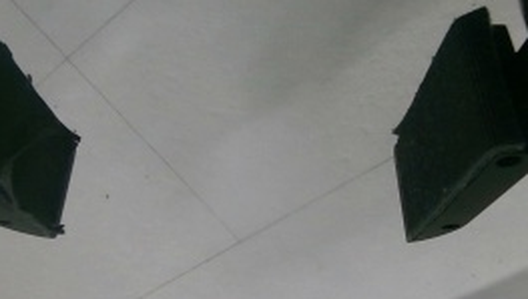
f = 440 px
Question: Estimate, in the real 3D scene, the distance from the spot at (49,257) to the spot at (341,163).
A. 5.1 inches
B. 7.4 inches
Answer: A

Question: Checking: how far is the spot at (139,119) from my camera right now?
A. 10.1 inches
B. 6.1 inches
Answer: B

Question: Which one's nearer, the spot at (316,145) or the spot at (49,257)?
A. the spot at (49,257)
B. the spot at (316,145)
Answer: B

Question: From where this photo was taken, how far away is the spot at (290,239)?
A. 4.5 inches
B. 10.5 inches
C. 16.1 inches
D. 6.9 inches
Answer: D

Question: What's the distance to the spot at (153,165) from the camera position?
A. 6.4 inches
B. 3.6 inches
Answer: A

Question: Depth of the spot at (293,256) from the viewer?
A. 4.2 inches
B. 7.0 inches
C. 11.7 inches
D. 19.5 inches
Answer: B

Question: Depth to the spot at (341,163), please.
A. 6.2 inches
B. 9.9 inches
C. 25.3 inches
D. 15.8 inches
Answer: A

